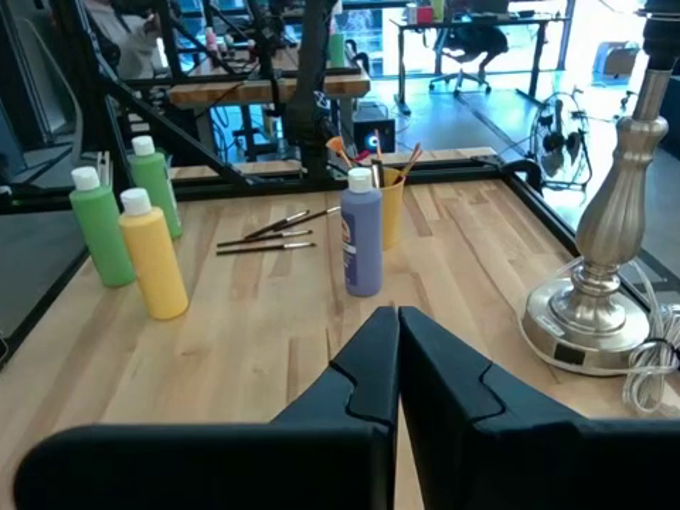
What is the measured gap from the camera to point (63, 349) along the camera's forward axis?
546 millimetres

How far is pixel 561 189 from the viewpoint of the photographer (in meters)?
2.579

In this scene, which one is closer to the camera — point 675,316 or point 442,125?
point 675,316

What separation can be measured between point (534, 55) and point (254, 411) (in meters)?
4.566

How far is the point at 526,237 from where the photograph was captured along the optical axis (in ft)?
2.296

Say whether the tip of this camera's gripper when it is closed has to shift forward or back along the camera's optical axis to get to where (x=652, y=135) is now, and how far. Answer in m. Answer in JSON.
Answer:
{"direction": "forward", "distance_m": 0.265}

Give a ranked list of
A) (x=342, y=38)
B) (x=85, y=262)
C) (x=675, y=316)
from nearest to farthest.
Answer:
(x=675, y=316), (x=85, y=262), (x=342, y=38)

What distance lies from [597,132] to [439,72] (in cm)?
172.0

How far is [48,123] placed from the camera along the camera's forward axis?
3922 millimetres

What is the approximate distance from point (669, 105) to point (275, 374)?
3591mm

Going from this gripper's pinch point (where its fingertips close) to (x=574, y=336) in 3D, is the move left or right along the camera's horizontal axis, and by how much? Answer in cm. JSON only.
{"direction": "right", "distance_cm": 22.3}

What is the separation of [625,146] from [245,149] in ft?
8.290

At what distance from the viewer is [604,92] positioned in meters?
3.887

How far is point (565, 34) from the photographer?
4106 millimetres

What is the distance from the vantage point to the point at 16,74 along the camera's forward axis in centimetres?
367.9

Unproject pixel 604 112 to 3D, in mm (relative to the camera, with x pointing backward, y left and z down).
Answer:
(-3404, -2018, -1086)

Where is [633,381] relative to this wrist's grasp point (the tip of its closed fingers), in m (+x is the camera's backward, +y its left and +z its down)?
(-0.311, -0.262, 0.101)

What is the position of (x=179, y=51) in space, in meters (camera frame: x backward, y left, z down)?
(-1.643, 0.565, -0.717)

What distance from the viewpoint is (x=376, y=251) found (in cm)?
56.7

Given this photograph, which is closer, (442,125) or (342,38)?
(342,38)

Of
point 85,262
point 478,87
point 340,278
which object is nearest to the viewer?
point 340,278

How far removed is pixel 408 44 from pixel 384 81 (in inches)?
15.47

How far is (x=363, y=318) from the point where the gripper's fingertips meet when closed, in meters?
0.457

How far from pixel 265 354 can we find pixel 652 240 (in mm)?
2346

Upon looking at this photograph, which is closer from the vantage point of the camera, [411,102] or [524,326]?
[524,326]

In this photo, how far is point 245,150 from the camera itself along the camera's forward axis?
8.915ft

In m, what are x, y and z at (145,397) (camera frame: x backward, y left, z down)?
(-0.476, 0.197, 0.144)
